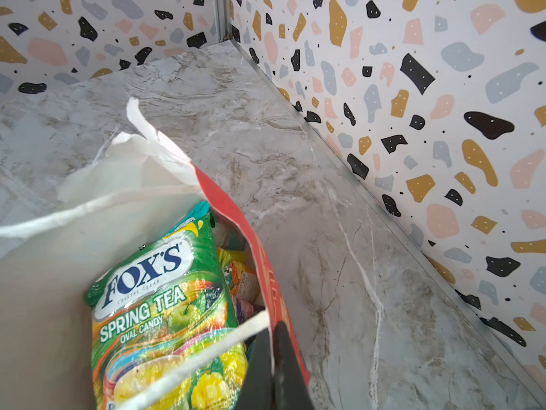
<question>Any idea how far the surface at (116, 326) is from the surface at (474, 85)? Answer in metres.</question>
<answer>0.433</answer>
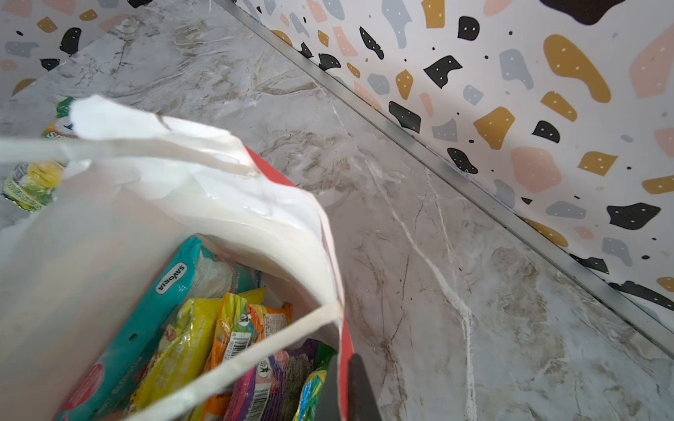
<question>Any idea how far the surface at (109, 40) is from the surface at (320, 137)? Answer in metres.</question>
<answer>0.405</answer>
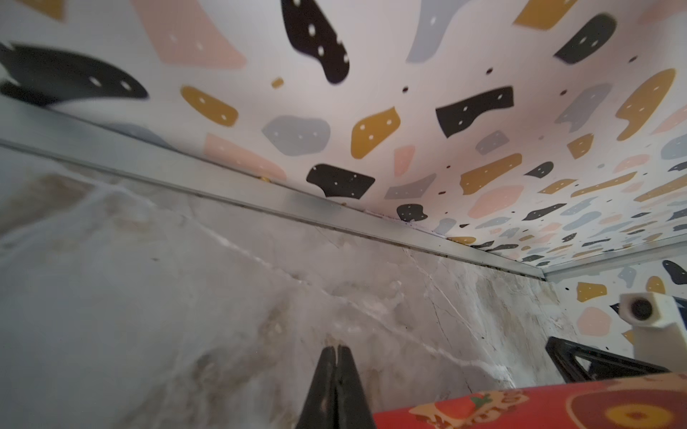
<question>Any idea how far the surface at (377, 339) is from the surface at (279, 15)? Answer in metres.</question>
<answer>0.169</answer>
